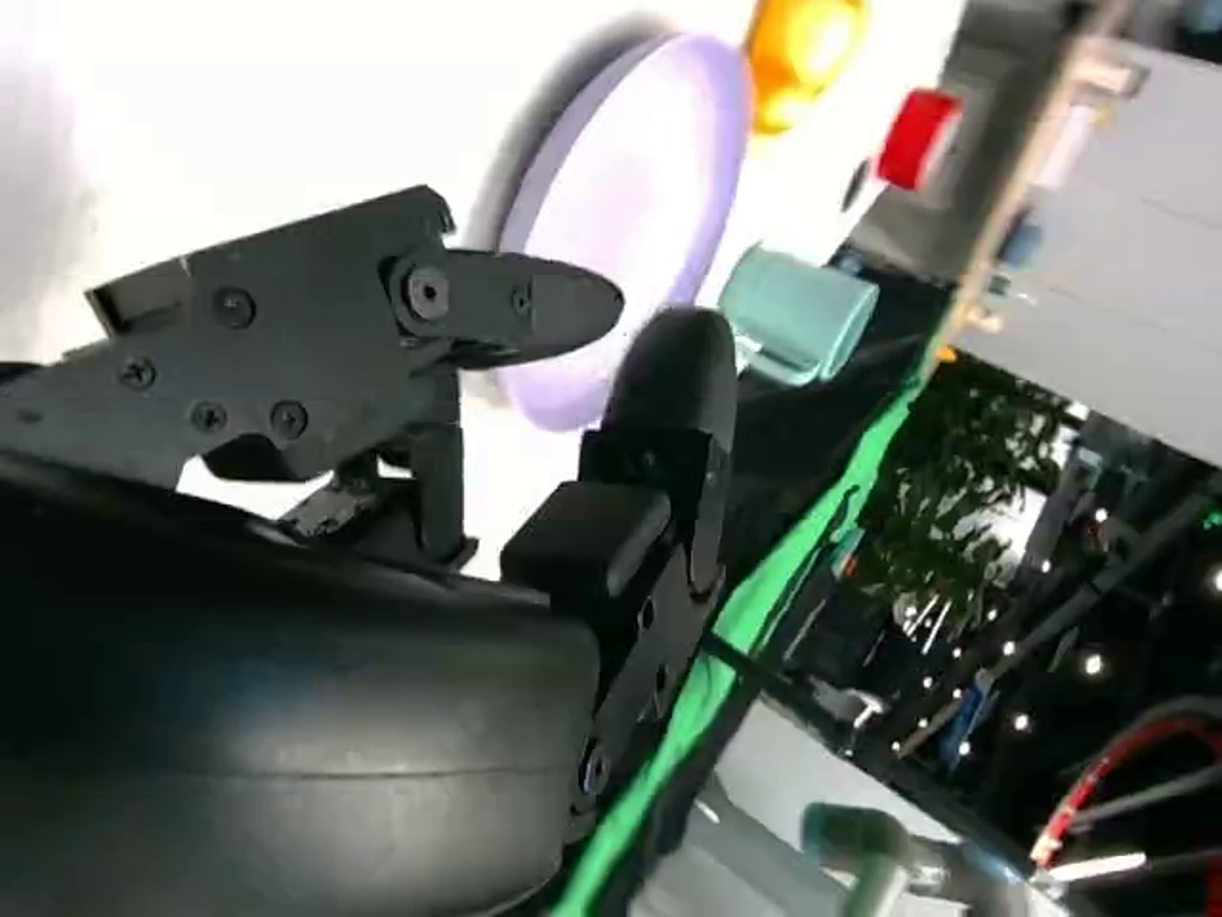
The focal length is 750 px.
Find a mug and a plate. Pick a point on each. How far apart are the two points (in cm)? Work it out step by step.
Mug: pixel (793, 316), depth ≈ 53.4 cm
Plate: pixel (631, 213), depth ≈ 37.2 cm
Difference across the image ≈ 12.1 cm
Depth difference = 53.4 - 37.2 = 16.2 cm
Straight-line distance = √(difference across the image² + depth difference²) = √(12.1² + 16.2²) = 20.2 cm
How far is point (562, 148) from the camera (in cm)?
26.5
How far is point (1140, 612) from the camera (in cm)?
411.4
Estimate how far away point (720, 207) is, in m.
0.413
